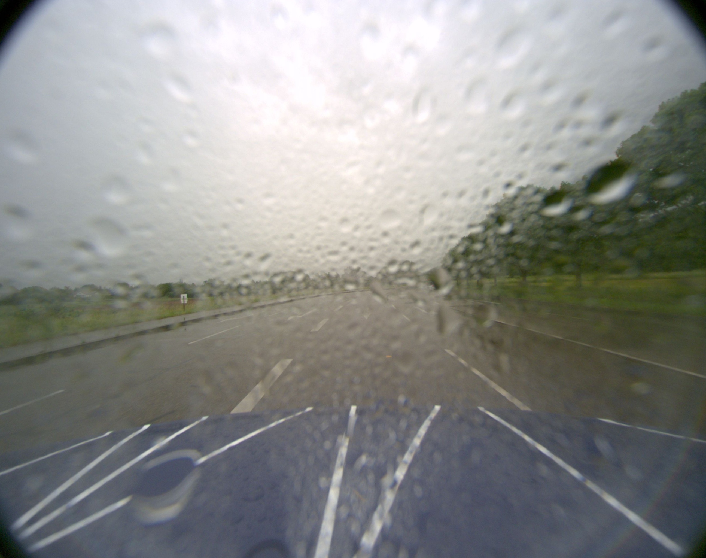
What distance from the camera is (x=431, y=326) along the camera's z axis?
30.1 feet

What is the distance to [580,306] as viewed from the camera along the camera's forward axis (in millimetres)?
13395

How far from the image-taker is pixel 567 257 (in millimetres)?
27430

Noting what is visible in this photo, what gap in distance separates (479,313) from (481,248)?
2465 centimetres

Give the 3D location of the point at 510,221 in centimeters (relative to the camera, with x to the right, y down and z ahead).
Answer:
(1867, -715, 2969)

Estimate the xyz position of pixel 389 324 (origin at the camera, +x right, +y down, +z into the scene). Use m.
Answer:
(1.38, 1.69, 9.85)

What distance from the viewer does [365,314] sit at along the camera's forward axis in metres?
12.8

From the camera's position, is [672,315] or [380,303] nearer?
[672,315]

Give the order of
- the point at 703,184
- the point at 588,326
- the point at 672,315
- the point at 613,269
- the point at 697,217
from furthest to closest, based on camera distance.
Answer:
the point at 613,269, the point at 697,217, the point at 703,184, the point at 672,315, the point at 588,326

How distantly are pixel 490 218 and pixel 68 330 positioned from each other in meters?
39.5

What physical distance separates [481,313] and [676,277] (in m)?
48.4

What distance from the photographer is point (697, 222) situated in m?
12.6

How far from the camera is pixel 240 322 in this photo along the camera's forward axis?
1210cm

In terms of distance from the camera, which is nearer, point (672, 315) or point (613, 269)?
point (672, 315)

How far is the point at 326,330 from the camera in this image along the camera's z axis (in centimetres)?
876

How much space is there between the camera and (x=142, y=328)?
11.9m

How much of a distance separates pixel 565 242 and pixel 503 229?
692 centimetres

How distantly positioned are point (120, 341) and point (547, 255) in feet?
115

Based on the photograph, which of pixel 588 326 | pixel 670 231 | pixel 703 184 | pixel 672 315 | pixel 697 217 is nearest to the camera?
pixel 588 326

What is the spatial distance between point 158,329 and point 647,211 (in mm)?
28260

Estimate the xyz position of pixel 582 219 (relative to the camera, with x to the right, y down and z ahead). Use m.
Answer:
(17.70, -4.79, 19.22)

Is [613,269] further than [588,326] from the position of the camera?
Yes

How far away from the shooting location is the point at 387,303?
18454 millimetres
